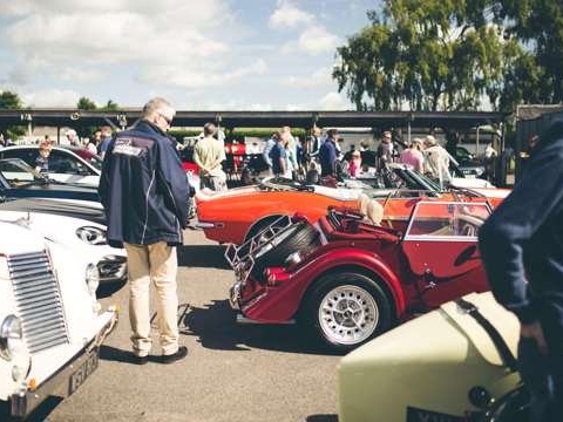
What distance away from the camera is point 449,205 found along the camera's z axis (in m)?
5.58

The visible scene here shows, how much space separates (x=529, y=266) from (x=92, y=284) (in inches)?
128

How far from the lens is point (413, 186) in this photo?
28.2 ft

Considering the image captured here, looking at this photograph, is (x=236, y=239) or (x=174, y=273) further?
(x=236, y=239)

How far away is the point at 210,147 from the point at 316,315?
6.54 metres

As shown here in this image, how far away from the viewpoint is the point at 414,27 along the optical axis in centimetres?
3535

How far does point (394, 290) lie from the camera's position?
526cm

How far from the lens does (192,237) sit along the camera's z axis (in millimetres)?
11643

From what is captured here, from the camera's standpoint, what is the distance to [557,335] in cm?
197

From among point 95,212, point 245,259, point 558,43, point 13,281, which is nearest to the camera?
point 13,281

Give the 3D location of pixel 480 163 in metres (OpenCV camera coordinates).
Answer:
(8.38, -2.00, 26.07)

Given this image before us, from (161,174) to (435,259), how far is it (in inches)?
96.4

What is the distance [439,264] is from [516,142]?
18662 mm

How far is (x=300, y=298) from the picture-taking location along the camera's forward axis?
5.29m

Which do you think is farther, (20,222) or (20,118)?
(20,118)

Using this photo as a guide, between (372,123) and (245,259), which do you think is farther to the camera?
(372,123)

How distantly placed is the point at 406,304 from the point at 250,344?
58.0 inches

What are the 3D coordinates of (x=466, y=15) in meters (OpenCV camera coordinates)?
(10.76, -11.39, 36.02)

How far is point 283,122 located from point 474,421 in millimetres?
24476

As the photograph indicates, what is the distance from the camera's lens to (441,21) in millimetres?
35403

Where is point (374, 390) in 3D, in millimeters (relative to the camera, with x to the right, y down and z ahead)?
(413, 799, 2725)

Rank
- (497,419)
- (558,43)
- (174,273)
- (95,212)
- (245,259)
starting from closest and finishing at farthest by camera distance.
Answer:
(497,419) → (174,273) → (245,259) → (95,212) → (558,43)

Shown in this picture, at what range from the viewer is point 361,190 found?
915 cm
